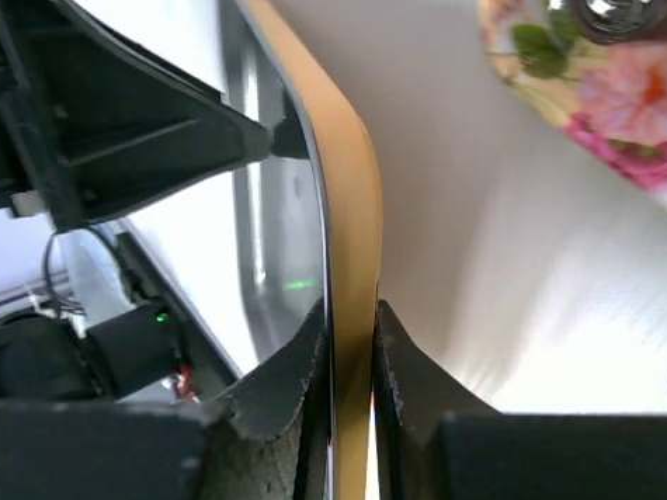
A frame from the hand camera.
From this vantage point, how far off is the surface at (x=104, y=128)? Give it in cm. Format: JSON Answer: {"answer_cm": 19.1}
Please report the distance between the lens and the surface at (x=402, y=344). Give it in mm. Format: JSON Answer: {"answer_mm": 107}
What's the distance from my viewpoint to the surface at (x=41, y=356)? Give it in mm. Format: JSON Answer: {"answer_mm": 385}
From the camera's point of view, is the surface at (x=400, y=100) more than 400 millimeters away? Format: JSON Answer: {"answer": false}
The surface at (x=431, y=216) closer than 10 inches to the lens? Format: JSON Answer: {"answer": true}
